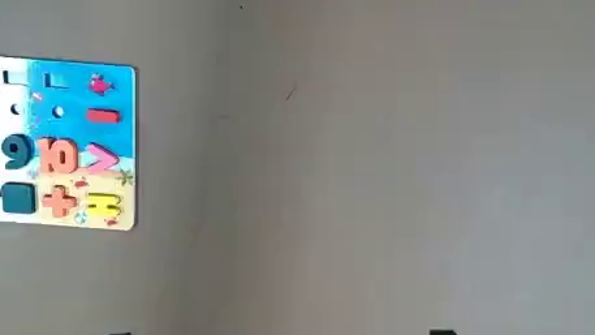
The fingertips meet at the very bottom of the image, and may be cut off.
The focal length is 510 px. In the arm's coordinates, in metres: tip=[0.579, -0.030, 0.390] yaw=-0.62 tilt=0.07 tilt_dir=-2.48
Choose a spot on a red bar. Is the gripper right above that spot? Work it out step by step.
Red bar: pixel (103, 117)
Where the gripper would land: (314, 142)
Offset right in the image ≈ -0.222 m
Offset up in the image ≈ 0.028 m
Image right, in the arm's axes = (cos(yaw), sin(yaw)) = (cos(-0.62), sin(-0.62)) = (0.814, -0.581)
Image up, in the arm's axes = (-sin(yaw), cos(yaw)) = (0.581, 0.814)
Move = offset right × image right + offset up × image up = -0.222 × (0.814, -0.581) + 0.028 × (0.581, 0.814) = (-0.164, 0.152) m
New position = tip + move = (0.579, -0.030) + (-0.164, 0.152) = (0.415, 0.122) m
Length of the move = √((-0.164)² + 0.152²) = 0.224 m
Lined up (within 0.02 m)? 0.224 ≥ 0.02, so no
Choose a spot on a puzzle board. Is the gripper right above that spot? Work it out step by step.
Puzzle board: pixel (128, 103)
Where the gripper would land: (314, 142)
Offset right in the image ≈ -0.194 m
Offset up in the image ≈ 0.043 m
Image right, in the arm's axes = (cos(yaw), sin(yaw)) = (cos(-0.62), sin(-0.62)) = (0.814, -0.581)
Image up, in the arm's axes = (-sin(yaw), cos(yaw)) = (0.581, 0.814)
Move = offset right × image right + offset up × image up = -0.194 × (0.814, -0.581) + 0.043 × (0.581, 0.814) = (-0.133, 0.148) m
New position = tip + move = (0.579, -0.030) + (-0.133, 0.148) = (0.446, 0.118) m
Length of the move = √((-0.133)² + 0.148²) = 0.199 m
Lined up (within 0.02 m)? 0.199 ≥ 0.02, so no
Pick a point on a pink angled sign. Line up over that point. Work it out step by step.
Pink angled sign: pixel (111, 159)
Where the gripper would land: (314, 142)
Offset right in the image ≈ -0.218 m
Offset up in the image ≈ -0.017 m
Image right, in the arm's axes = (cos(yaw), sin(yaw)) = (cos(-0.62), sin(-0.62)) = (0.814, -0.581)
Image up, in the arm's axes = (-sin(yaw), cos(yaw)) = (0.581, 0.814)
Move = offset right × image right + offset up × image up = -0.218 × (0.814, -0.581) + (-0.017) × (0.581, 0.814) = (-0.187, 0.113) m
New position = tip + move = (0.579, -0.030) + (-0.187, 0.113) = (0.392, 0.083) m
Length of the move = √((-0.187)² + 0.113²) = 0.218 m
Lined up before the move (within 0.02 m)? 0.218 ≥ 0.02, so no
